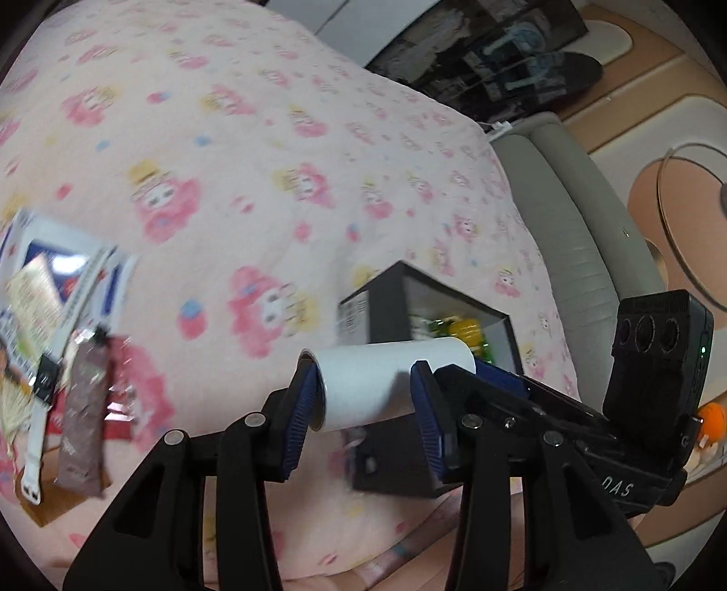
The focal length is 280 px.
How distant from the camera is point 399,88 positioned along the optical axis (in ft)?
2.88

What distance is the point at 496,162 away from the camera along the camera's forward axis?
1.04 m

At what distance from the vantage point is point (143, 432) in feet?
0.50

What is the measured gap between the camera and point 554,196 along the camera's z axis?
0.90 m

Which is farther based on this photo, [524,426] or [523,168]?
[523,168]

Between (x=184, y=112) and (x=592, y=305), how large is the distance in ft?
3.67

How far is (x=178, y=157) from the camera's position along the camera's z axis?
0.24 meters

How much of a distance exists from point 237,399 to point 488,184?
98.3 cm

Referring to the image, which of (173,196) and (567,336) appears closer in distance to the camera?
(173,196)

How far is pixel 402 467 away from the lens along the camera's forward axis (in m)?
0.21

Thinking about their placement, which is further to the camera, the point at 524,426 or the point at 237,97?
the point at 237,97

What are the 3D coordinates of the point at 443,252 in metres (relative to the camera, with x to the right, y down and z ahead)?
(0.166, -0.089, 0.565)

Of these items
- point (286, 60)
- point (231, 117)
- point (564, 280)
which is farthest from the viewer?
point (564, 280)

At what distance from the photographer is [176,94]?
9.96 inches

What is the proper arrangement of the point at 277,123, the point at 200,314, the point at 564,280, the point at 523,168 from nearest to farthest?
the point at 200,314
the point at 277,123
the point at 564,280
the point at 523,168

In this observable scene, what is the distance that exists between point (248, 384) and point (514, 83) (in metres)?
2.23

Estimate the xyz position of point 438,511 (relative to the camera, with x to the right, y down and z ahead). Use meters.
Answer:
(0.107, 0.306, 0.300)

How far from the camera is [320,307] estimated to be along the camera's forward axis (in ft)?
1.01

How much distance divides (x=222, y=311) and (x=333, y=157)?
334 mm

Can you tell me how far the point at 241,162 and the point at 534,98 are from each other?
7.123 ft

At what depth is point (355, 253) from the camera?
1.296 ft

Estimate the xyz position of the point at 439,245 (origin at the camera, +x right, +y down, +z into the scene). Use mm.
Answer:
(158, -103, 563)

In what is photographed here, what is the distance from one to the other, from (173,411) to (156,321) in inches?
3.03
